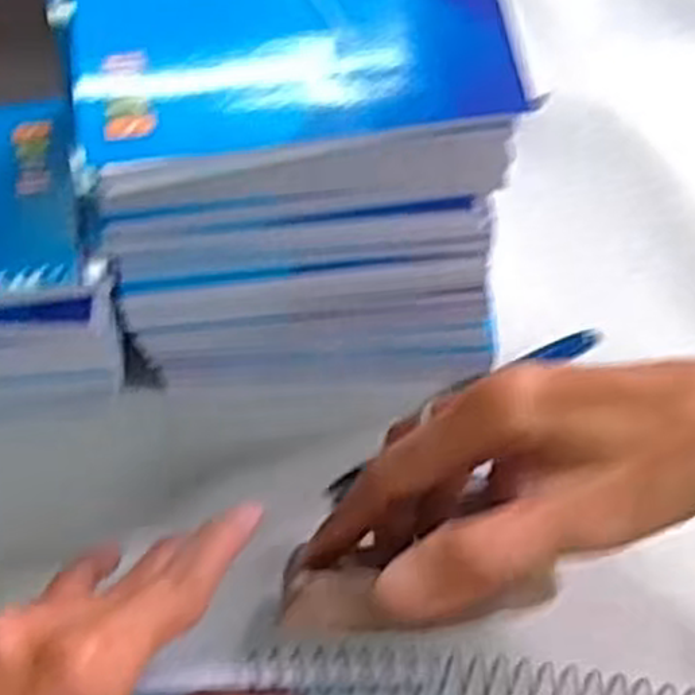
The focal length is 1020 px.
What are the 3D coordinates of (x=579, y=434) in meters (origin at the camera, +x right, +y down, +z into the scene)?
(0.063, 0.024, 0.279)

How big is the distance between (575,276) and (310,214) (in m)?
0.140

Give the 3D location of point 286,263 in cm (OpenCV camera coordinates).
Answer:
(-2.2, -3.0, 36.3)

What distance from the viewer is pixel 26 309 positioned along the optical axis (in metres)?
0.349

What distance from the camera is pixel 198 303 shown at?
0.371 m

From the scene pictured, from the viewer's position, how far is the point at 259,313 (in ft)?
1.243

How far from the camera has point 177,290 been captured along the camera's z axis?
0.365 meters

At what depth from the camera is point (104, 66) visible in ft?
0.990

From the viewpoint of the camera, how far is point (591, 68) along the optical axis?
19.31 inches

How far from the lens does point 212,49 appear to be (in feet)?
1.003

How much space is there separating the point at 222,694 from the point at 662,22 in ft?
1.259

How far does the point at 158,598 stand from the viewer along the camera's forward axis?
0.885ft

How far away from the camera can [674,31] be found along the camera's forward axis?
1.631 feet

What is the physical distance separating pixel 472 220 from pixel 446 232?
0.40 inches

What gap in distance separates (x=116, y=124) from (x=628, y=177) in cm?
25.0

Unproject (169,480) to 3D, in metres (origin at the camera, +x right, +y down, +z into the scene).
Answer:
(-0.071, 0.053, 0.401)
